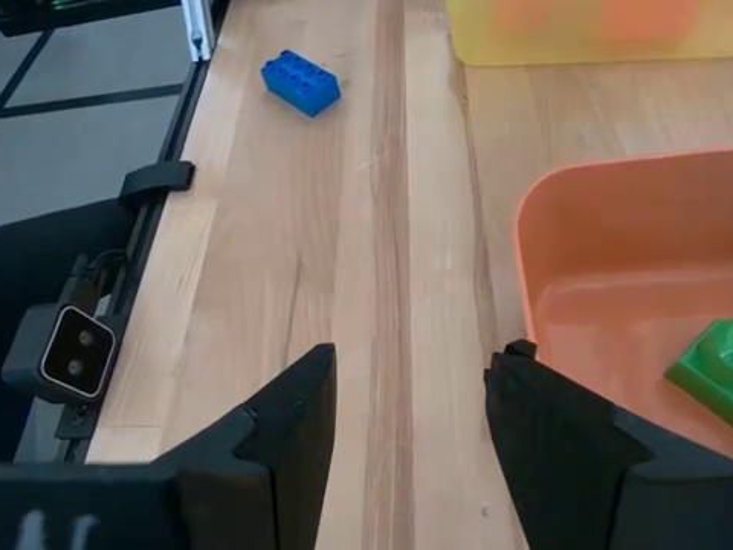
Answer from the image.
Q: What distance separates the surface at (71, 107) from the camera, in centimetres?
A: 208.9 cm
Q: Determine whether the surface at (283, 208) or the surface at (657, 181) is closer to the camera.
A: the surface at (657, 181)
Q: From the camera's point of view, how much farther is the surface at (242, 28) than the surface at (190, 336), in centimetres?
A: 18.2 cm
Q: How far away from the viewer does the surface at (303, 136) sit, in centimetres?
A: 38.2 cm
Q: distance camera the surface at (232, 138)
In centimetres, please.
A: 39.8 cm
